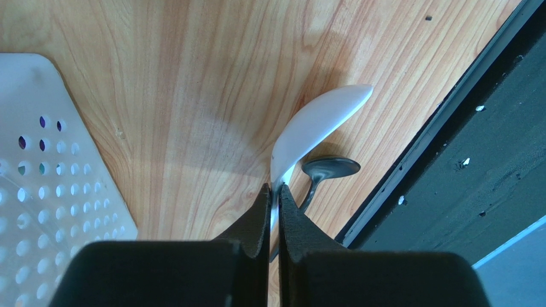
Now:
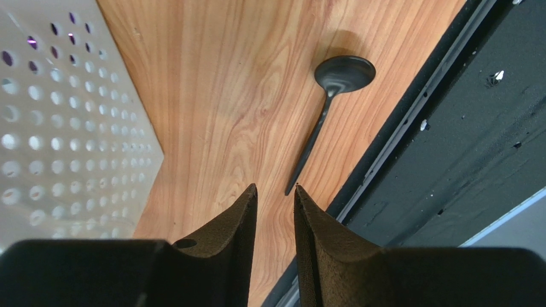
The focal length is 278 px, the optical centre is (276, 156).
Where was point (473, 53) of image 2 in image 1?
[444, 144]
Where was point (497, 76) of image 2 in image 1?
[464, 162]
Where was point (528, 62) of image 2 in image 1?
[489, 152]
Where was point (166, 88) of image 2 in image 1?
[148, 178]
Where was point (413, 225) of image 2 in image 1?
hidden
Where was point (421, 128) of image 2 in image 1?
[399, 203]
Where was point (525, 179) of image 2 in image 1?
[489, 238]
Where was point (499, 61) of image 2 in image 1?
[465, 151]
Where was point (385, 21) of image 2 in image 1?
[368, 122]
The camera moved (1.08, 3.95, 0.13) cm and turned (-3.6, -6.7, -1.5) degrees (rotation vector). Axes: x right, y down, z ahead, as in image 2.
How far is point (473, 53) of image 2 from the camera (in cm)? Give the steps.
Match in image 1: (444, 144)
Lens distortion: small
With the camera's turn undone = (444, 144) rotated by (3.6, 6.7, 1.5) degrees = (493, 130)
Parallax in y = 130 - 53 = 77 px
Pixels from centre = 130 - 156 = -26 px
Depth = (focal length * move down - pixels from centre * move ahead) / parallax = (278 * 3.95 - (-26) * 0.13) / 77 = (1098.1 - (-3.38)) / 77 = 1101.48 / 77 = 14.3 cm
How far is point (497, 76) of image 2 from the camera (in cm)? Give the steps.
Match in image 1: (464, 162)
Lens distortion: small
With the camera's turn undone = (464, 162) rotated by (3.6, 6.7, 1.5) degrees = (516, 150)
Parallax in y = 150 - 76 = 74 px
Pixels from centre = 150 - 156 = -6 px
Depth = (focal length * move down - pixels from centre * move ahead) / parallax = (278 * 3.95 - (-6) * 0.13) / 74 = (1098.1 - (-0.78)) / 74 = 1098.88 / 74 = 14.8 cm
